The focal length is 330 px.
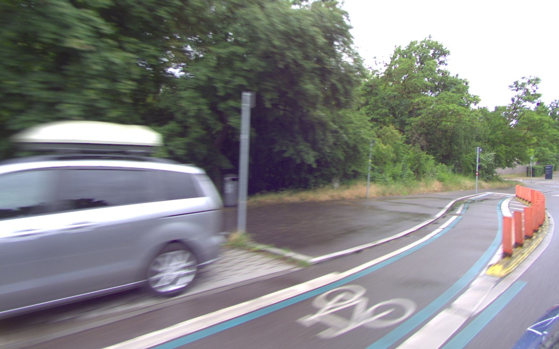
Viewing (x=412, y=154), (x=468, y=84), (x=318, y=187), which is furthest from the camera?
(x=468, y=84)

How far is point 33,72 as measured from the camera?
22.8 ft

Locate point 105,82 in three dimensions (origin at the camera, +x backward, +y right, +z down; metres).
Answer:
(-7.02, -3.77, -1.91)

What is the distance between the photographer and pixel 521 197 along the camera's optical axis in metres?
18.2

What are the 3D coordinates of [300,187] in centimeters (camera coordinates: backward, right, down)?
(-1514, 98, 57)

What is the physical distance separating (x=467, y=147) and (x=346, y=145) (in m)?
20.2

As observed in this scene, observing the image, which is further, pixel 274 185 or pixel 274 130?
pixel 274 185

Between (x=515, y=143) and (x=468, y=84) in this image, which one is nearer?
(x=515, y=143)

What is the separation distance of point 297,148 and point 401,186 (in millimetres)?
9018

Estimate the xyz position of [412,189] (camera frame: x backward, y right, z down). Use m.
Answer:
(-18.97, 7.60, 0.81)

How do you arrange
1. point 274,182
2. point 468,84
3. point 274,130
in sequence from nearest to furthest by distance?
1. point 274,130
2. point 274,182
3. point 468,84

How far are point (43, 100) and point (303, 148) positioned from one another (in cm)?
736

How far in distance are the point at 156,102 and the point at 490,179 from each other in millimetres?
32150

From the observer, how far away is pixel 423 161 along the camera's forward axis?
2069cm

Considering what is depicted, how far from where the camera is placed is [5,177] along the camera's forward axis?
3.05 meters

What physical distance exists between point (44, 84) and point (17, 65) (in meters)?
0.60

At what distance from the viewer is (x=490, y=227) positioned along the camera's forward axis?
854cm

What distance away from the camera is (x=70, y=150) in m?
3.70

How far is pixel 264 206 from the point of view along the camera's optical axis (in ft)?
35.8

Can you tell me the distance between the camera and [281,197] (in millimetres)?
12620

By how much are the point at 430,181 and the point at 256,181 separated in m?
11.6

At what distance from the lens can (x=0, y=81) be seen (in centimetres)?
654

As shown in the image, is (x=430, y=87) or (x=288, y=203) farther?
(x=430, y=87)
